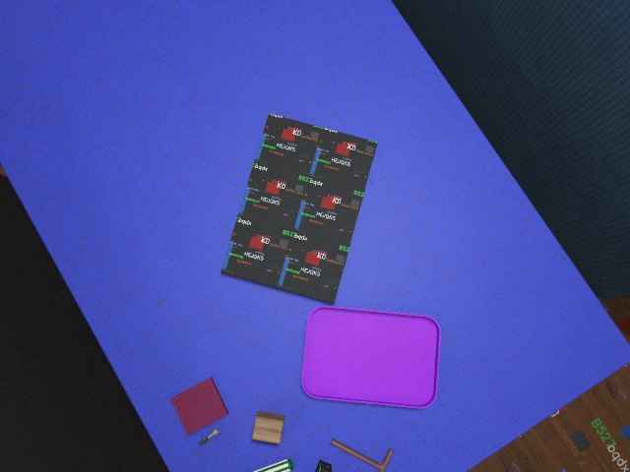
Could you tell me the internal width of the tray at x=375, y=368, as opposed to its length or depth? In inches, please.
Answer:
4.7
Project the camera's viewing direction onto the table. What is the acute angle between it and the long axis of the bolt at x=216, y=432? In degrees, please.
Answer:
52
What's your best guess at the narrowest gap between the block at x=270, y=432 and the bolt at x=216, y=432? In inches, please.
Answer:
1.8
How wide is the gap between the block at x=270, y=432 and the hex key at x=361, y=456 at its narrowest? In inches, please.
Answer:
2.6
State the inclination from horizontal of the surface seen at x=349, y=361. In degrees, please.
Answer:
0
